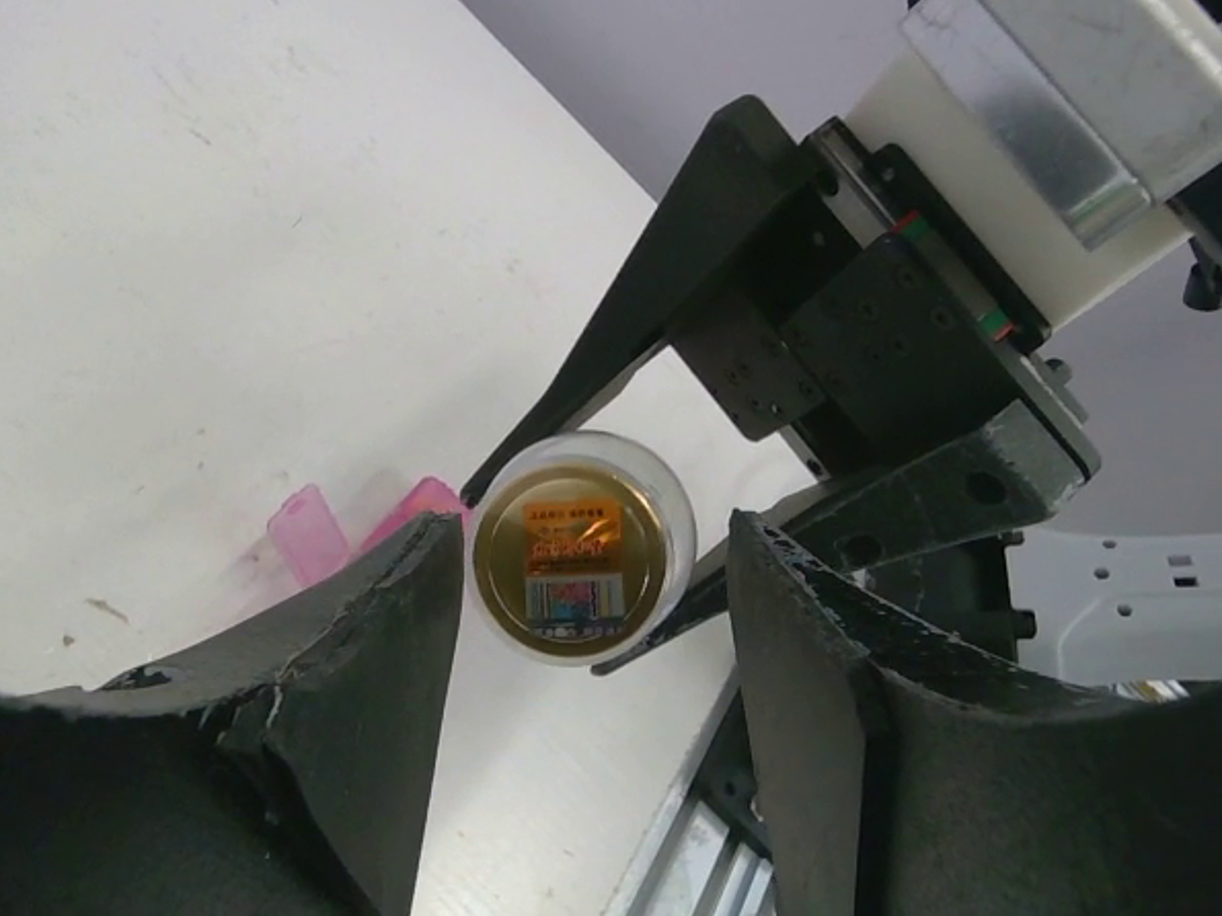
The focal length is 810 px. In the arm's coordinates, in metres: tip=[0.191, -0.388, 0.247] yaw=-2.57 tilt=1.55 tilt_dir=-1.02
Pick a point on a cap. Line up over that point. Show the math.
Cap: at (580, 551)
Where the gripper would land: (592, 528)
Offset right in the picture ≈ -0.001 m
Offset up in the picture ≈ -0.004 m
Picture right, in the arm's axes = (cos(yaw), sin(yaw)) = (cos(-2.57), sin(-2.57)) = (-0.841, -0.541)
Picture up, in the arm's axes = (-sin(yaw), cos(yaw)) = (0.541, -0.841)
Move = offset right × picture right + offset up × picture up = -0.001 × (-0.841, -0.541) + (-0.004) × (0.541, -0.841) = (-0.001, 0.004) m
Target = tip + move = (0.191, -0.388) + (-0.001, 0.004) = (0.190, -0.384) m
Distance to move = √((-0.001)² + 0.004²) = 0.004 m
Lined up already (within 0.02 m)? 0.004 < 0.02, so yes
